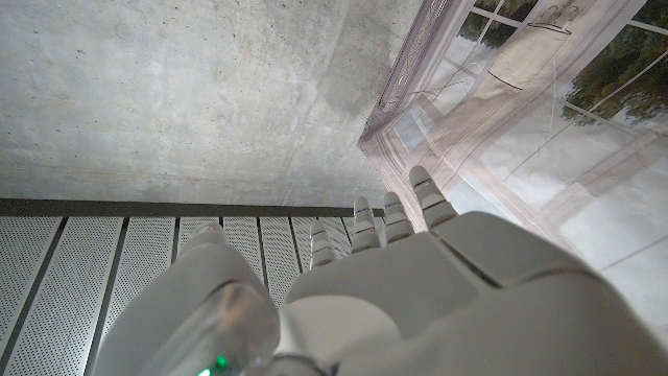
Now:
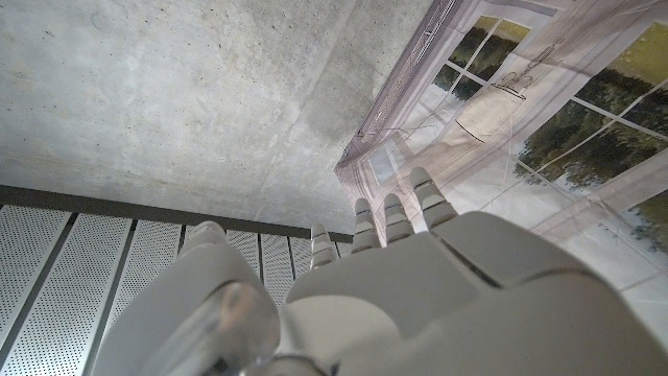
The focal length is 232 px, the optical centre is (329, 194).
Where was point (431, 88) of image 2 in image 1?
[456, 41]
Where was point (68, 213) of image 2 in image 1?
[120, 218]
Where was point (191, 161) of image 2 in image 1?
[220, 155]
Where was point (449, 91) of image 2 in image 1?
[477, 41]
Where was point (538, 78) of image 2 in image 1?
[585, 7]
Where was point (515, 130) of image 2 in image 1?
[559, 70]
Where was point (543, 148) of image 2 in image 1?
[595, 85]
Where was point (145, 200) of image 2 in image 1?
[182, 198]
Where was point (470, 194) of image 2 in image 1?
[512, 146]
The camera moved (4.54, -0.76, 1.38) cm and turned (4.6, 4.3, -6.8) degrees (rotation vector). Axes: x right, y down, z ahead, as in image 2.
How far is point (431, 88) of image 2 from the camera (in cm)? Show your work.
In image 1: (456, 41)
Lens distortion: small, but non-square pixels can throw off triangulation
Depth by eye ≈ 73.4 cm
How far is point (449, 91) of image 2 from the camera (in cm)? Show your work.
In image 1: (477, 41)
Lens distortion: small, but non-square pixels can throw off triangulation
Depth by eye ≈ 67.8 cm
